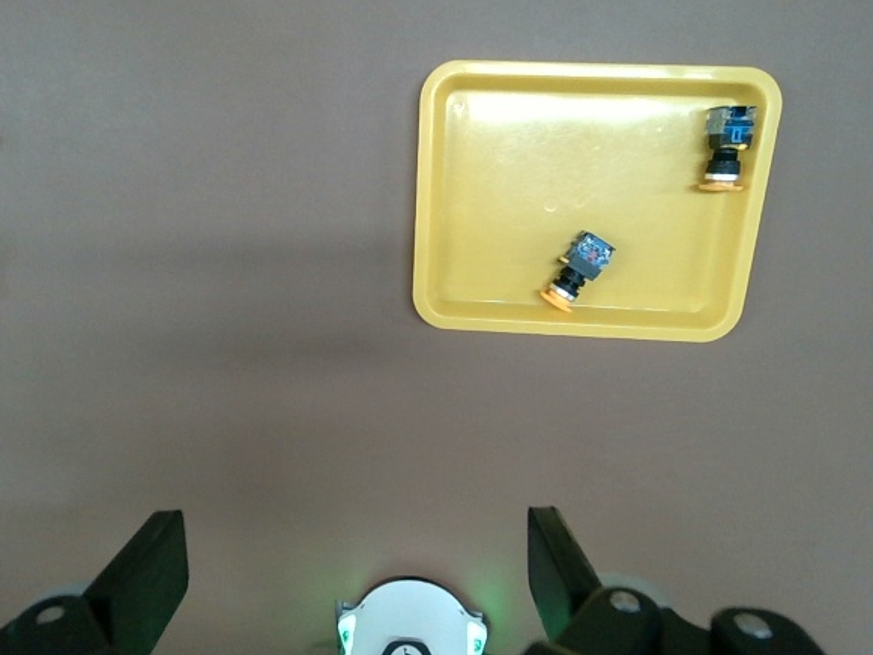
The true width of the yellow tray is thirty-three centimetres.
